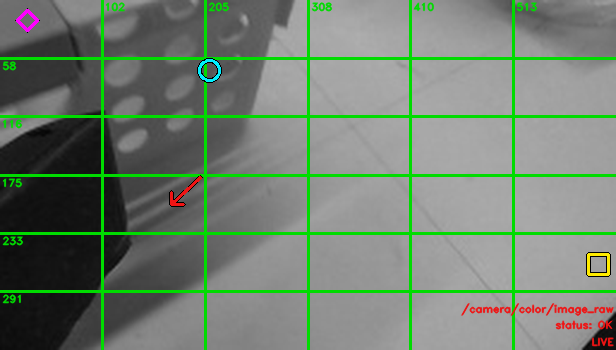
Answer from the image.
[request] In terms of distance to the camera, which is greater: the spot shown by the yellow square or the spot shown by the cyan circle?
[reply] the spot shown by the yellow square
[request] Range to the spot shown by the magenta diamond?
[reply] 8.7 centimeters
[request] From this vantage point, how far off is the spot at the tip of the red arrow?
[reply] 16.6 centimeters
